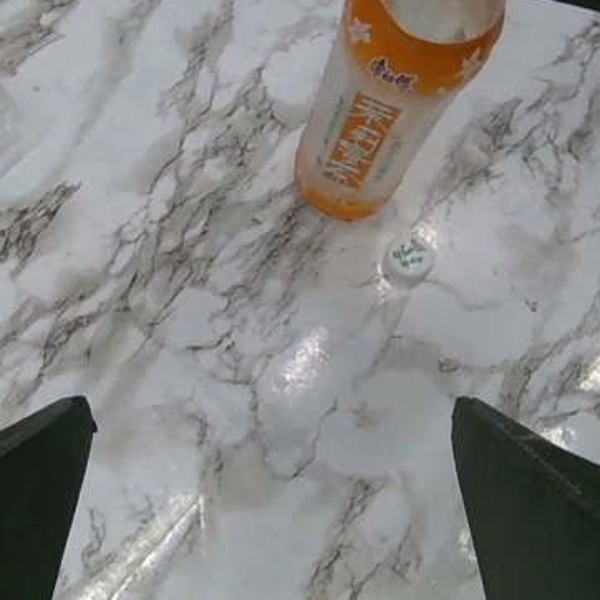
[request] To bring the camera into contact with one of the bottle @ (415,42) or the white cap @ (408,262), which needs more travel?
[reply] the white cap
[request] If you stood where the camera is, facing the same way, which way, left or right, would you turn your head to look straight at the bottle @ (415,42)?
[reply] right
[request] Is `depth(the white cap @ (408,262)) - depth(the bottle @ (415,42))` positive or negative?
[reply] positive
